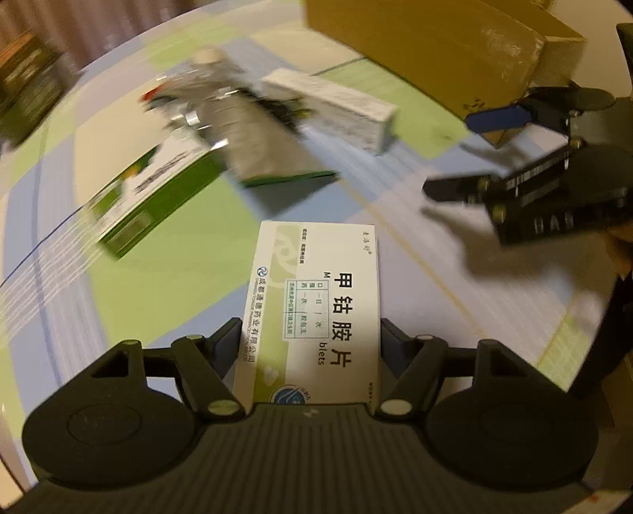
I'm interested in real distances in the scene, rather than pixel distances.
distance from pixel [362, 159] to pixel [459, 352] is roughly 0.185 meters
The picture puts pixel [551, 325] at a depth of 0.175 meters.
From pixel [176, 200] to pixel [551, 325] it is 0.311 meters.
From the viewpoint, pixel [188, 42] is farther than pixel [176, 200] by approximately 0.152 meters.
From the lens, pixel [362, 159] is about 0.238 meters away.
